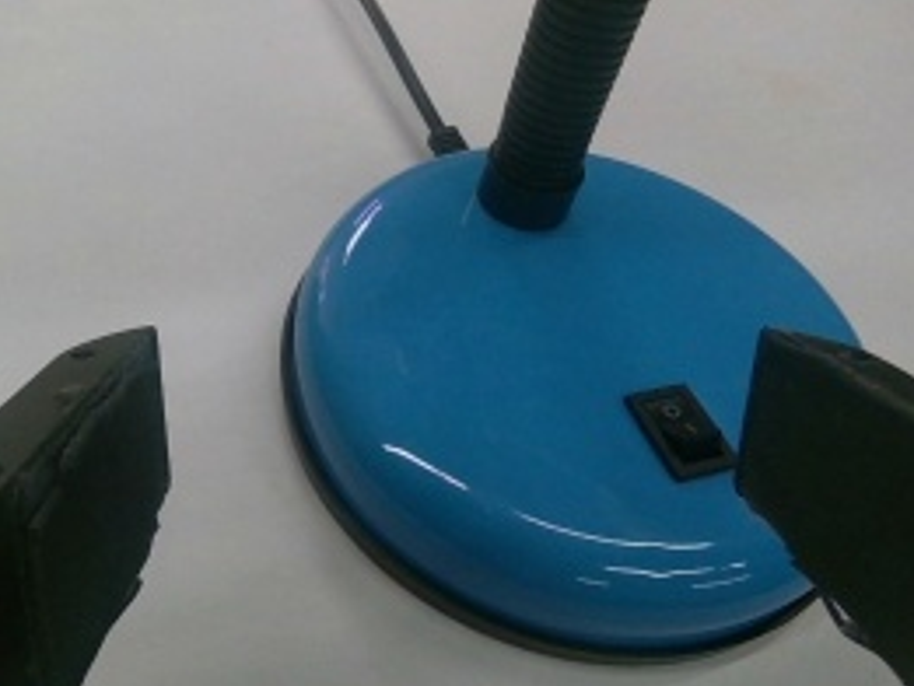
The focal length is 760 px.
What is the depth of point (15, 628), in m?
0.07
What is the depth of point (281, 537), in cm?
15.8
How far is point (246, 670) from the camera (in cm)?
14.1
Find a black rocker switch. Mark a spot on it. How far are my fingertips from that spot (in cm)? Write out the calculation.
Where the fingertips would meet: at (442, 374), depth ≈ 11.2 cm
Black rocker switch: at (681, 432), depth ≈ 15.3 cm
Ahead = object depth − fingertip depth = 15.3 − 11.2 = 4.1 cm
Right of the fingertips ≈ 5.2 cm
Down from the fingertips ≈ 1.2 cm
Straight-line distance = √(ahead² + right² + down²) = √(4.1² + 5.2² + 1.2²) = 6.7 cm
